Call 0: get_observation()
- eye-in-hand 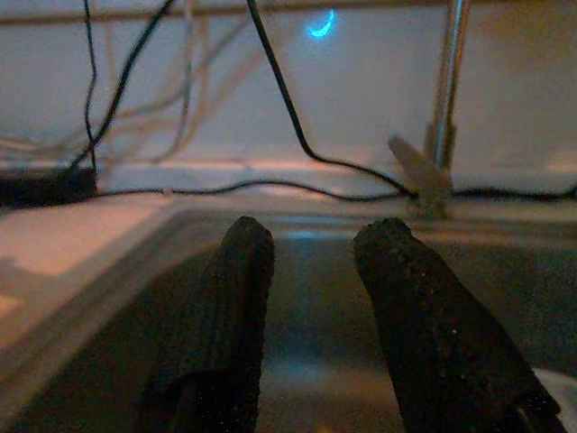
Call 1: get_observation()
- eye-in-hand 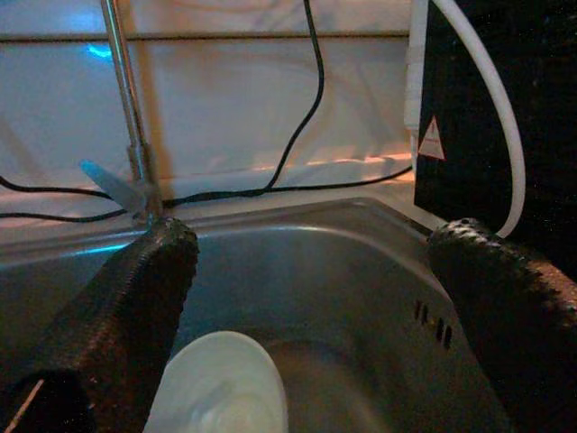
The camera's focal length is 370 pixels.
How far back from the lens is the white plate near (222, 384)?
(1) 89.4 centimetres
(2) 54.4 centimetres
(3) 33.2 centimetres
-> 3
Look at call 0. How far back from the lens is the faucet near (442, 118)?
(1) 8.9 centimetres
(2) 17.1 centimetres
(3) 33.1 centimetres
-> 3
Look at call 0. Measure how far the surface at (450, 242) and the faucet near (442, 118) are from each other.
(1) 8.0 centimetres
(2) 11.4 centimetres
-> 2
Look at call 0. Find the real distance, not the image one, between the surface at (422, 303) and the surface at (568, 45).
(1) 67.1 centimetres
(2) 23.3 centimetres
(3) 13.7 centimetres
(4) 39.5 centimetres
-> 4
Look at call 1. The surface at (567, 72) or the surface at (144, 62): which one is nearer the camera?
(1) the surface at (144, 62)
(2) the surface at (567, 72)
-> 2
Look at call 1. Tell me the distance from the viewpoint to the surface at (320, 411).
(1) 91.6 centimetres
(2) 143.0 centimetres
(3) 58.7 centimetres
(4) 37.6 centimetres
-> 4
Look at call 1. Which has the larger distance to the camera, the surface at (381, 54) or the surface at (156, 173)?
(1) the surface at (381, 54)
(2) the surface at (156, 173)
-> 1
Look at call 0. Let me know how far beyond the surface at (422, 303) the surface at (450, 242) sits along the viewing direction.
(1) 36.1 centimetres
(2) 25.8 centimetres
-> 2
